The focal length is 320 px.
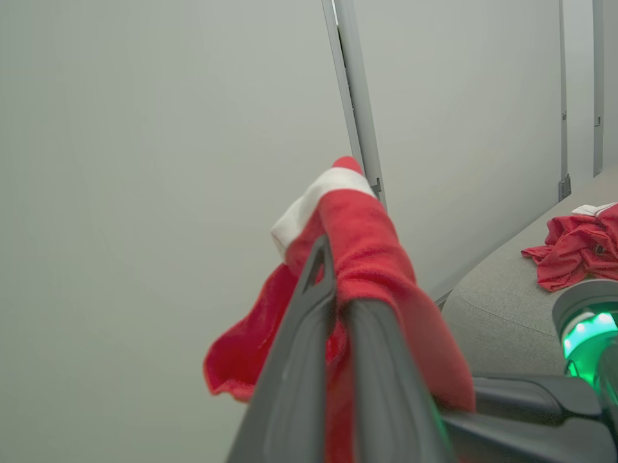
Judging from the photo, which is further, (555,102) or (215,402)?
(555,102)

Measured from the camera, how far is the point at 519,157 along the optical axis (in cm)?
107.7

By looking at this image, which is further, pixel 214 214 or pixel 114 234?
pixel 214 214

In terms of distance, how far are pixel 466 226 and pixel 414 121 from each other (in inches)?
16.04

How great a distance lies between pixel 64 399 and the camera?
48.7cm

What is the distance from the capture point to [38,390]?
1.541 ft

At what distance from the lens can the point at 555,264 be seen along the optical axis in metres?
0.420

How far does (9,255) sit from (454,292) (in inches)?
26.13

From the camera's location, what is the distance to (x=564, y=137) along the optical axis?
1277 mm

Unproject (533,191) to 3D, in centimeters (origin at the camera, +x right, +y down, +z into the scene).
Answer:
(92.6, -16.3, 118.5)

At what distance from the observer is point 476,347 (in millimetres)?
465

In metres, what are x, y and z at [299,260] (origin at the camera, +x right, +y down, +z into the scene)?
(-0.003, 0.010, 0.111)

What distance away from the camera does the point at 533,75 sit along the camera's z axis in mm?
1045

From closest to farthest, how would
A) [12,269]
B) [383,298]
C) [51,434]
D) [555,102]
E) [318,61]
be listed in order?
[383,298] → [12,269] → [51,434] → [318,61] → [555,102]

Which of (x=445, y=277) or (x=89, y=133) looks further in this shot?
(x=445, y=277)

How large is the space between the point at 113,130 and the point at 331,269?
0.500 metres

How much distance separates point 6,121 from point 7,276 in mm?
198

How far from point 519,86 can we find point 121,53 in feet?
3.861

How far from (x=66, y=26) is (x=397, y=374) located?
574 mm

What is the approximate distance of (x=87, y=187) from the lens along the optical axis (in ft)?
1.518

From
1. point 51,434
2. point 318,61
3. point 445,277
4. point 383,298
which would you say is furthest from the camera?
point 445,277

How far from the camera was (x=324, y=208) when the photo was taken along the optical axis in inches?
3.81

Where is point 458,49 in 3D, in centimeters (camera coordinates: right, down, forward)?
(41.7, -51.1, 81.1)
